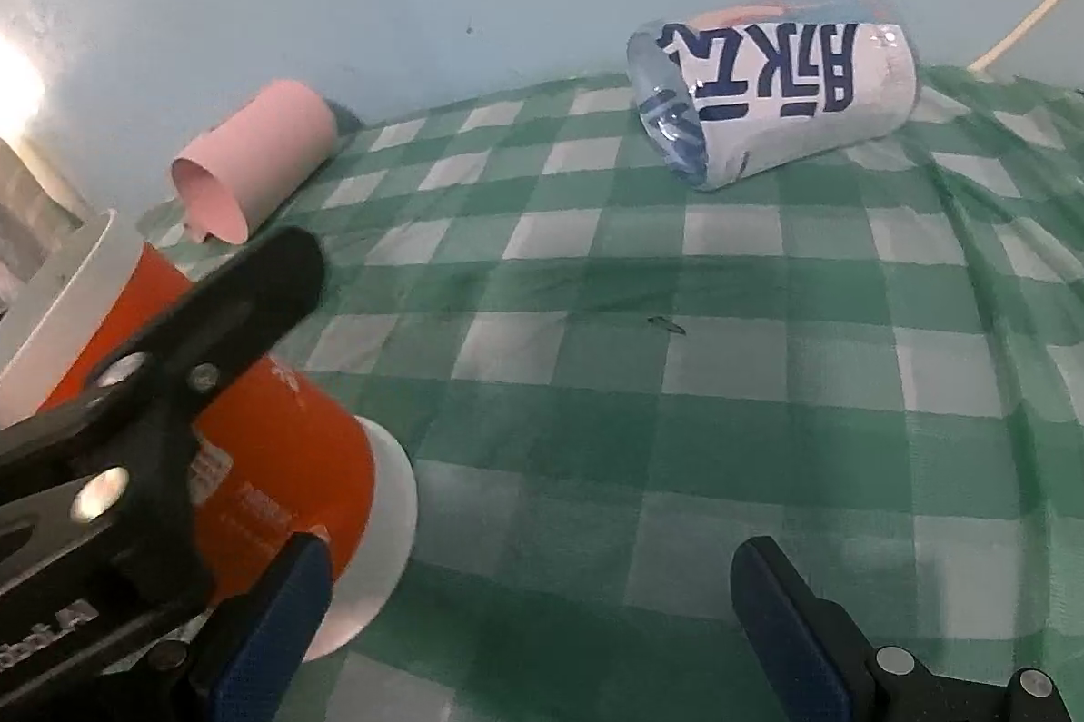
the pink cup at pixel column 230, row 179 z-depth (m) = 0.27
